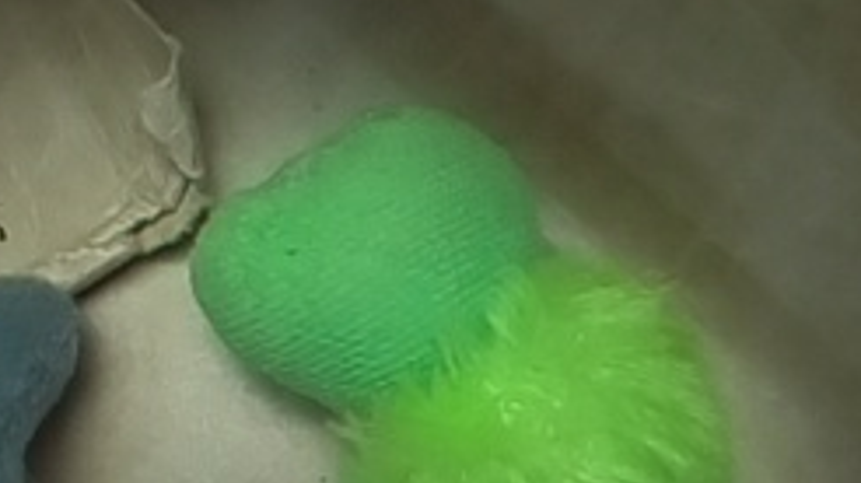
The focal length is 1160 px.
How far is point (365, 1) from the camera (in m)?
0.146
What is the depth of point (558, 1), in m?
0.136
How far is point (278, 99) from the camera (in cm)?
14.8
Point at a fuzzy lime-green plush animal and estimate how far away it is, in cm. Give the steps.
Pixel: (526, 400)
Endpoints: (348, 481), (695, 333)
Apparent span = sqrt((695 - 348)^2 + (481 - 333)^2) = 377 px
True span: about 4.1 cm
Depth = focal length * true span / apparent span = 1160 * 4.1 / 377 = 12.6 cm
